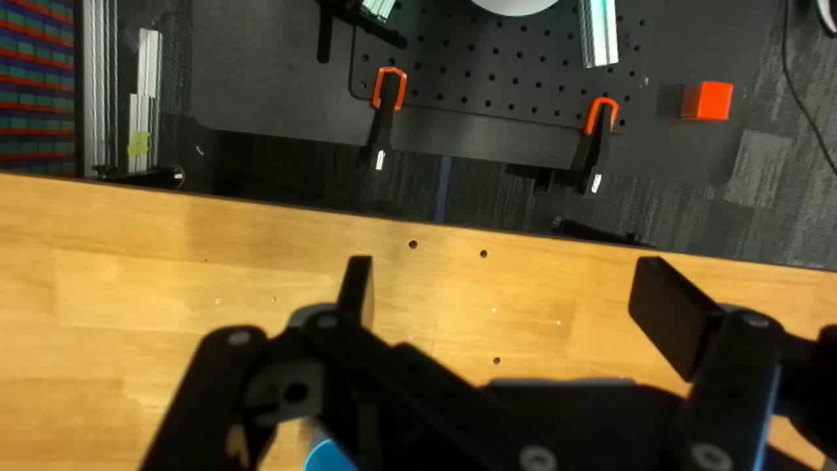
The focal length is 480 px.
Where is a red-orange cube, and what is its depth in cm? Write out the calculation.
Location: (707, 97)
Edge pixels: (705, 120), (708, 82)
Apparent size = sqrt((708 - 705)**2 + (120 - 82)**2) = 38 px
Real size ~ 4.1 cm
Distance from the camera = focal length * real size / apparent size = 480 * 4.1 / 38 = 51.8 cm
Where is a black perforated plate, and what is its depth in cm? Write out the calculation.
Location: (489, 64)
Edge pixels: (352, 63), (643, 63)
Apparent size = 643 - 352 = 291 px
Real size ~ 31.2 cm
Distance from the camera = focal length * real size / apparent size = 480 * 31.2 / 291 = 51.5 cm
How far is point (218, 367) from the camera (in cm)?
9.6
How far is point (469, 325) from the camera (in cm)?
55.5
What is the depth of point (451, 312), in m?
0.55
